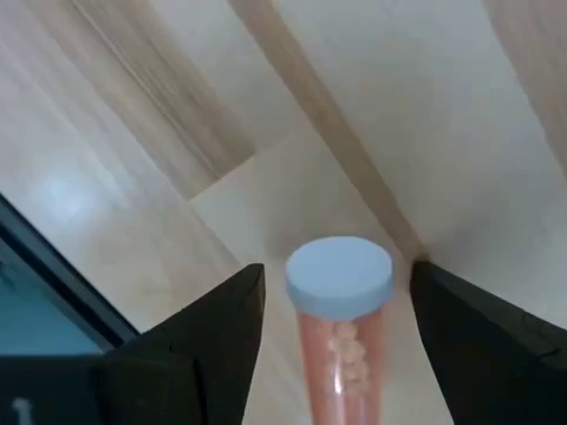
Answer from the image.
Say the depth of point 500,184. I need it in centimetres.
Close to 8.6cm.
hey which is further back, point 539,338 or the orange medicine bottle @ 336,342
The orange medicine bottle @ 336,342 is further away.
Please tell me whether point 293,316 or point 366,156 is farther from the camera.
That's point 293,316.
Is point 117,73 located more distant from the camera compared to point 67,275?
No
